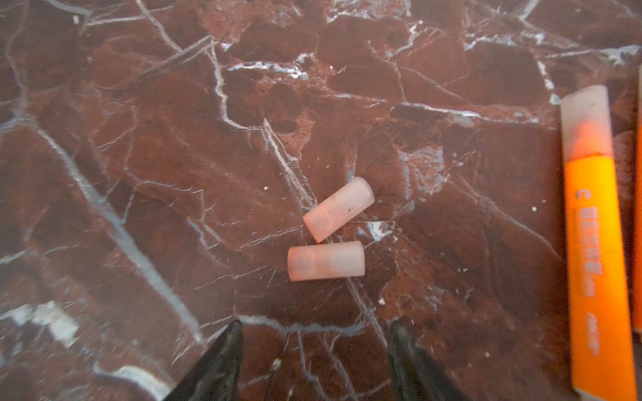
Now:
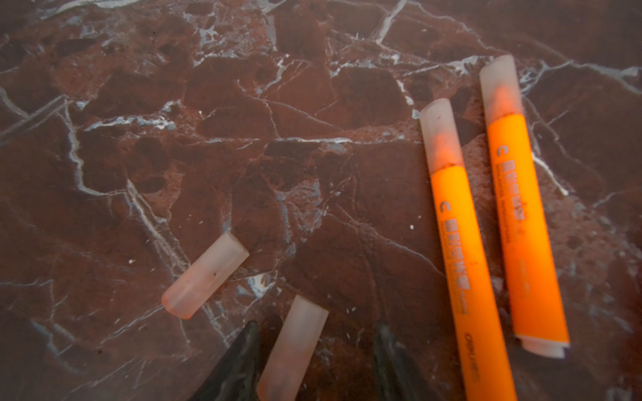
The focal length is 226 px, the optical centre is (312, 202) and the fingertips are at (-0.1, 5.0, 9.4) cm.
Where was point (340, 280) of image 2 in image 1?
[455, 242]
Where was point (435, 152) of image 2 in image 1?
[578, 140]
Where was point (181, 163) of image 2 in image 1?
[311, 111]
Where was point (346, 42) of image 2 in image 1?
[486, 14]
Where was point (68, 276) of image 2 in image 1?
[214, 189]
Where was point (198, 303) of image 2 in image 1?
[329, 232]
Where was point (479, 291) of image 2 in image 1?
[611, 278]
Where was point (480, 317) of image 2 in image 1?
[607, 302]
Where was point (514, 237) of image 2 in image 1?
out of view
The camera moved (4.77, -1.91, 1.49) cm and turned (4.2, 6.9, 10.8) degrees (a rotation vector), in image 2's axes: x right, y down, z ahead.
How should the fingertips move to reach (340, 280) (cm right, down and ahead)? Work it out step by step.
Same point in image 1: (455, 242)
Lens distortion: small
Without the rotation = (455, 242) rotated by (-4.2, -6.9, -10.8) degrees = (427, 232)
Disparity in x = 427 − 340 = 87 px
Pixels from centre = 427 − 312 = 115 px
Depth = (focal length × move right − pixels from centre × move ahead) ÷ disparity = (226 × 4.77 − 115 × 1.49) ÷ 87 = (1078.02 − 171.35) ÷ 87 = 906.67 ÷ 87 = 10.4 cm
Right of the camera ≈ 1.3 cm
Down from the camera ≈ 3.4 cm
From the fingertips = (right, down, depth) − fingertips = (1.3, 3.4, 10.4) − (-0.1, 5.0, 9.4) = (1.4, -1.6, 1.0) cm
Is that point where the fingertips would close? no
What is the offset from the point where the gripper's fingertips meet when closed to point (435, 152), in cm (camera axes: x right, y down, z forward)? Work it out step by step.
Same point in image 1: (578, 140)
Lens distortion: small
Without the rotation = (578, 140) rotated by (-4.2, -6.9, -10.8) degrees = (504, 124)
Disparity in x = 504 − 435 = 69 px
Pixels from centre = 504 − 312 = 192 px
Depth = (focal length × move right − pixels from centre × move ahead) ÷ disparity = (226 × 4.77 − 192 × 1.49) ÷ 69 = (1078.02 − 286.08) ÷ 69 = 791.94 ÷ 69 = 11.5 cm
Right of the camera ≈ 6.3 cm
Down from the camera ≈ -2.4 cm
From the fingertips = (right, down, depth) − fingertips = (6.3, -2.4, 11.5) − (-0.1, 5.0, 9.4) = (6.4, -7.4, 2.1) cm
Is that point where the fingertips would close? no
